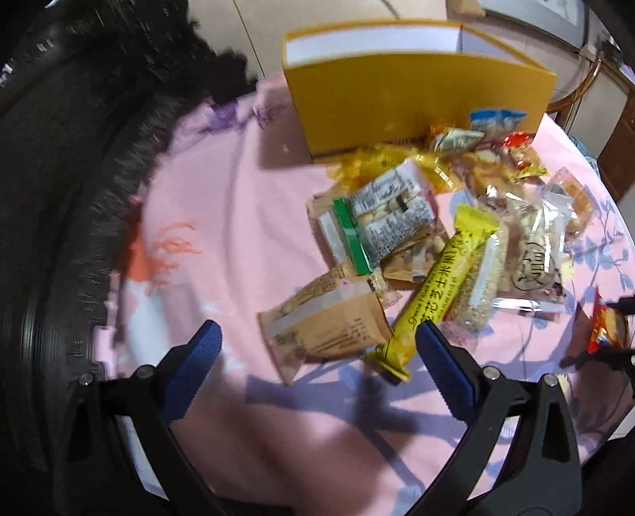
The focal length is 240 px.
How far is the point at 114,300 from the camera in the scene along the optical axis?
0.758 ft

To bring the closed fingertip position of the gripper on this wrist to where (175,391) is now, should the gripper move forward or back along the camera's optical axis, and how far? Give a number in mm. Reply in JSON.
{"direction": "back", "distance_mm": 67}

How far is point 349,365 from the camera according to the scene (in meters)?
0.163

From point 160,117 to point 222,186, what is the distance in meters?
0.226

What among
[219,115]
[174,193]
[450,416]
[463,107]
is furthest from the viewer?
[219,115]

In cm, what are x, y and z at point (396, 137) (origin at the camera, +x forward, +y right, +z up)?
(22.6, 8.3, 12.1)

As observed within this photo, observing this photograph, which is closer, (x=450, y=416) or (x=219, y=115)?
(x=450, y=416)

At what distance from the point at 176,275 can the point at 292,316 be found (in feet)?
0.425

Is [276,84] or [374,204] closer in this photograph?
[374,204]

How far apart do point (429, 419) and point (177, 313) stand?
23.0 centimetres

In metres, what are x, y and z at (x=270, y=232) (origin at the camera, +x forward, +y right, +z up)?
(0.231, -0.045, 0.019)

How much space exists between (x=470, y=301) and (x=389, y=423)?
0.333ft

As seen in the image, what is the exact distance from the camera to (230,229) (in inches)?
9.54

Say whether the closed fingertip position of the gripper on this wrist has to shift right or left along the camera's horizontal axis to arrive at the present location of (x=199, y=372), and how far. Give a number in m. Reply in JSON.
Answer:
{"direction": "left", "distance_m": 0.048}

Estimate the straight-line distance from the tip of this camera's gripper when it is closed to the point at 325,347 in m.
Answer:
0.026

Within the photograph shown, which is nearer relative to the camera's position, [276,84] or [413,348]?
[413,348]

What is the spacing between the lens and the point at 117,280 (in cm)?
24.0

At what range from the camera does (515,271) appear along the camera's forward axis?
0.137m

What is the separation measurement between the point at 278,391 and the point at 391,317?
101mm

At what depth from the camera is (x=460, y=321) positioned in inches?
5.63

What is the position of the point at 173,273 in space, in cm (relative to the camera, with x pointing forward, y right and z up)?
(20.8, -14.0, -2.0)

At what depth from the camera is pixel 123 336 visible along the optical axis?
0.674ft

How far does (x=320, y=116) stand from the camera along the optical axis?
0.659 feet

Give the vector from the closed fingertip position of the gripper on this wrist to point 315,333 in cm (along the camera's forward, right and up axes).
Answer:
(1.5, -0.1, -1.5)

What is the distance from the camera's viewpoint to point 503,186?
0.574 feet

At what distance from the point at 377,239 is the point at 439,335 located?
0.086m

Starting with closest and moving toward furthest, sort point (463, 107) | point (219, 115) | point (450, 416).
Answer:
point (450, 416)
point (463, 107)
point (219, 115)
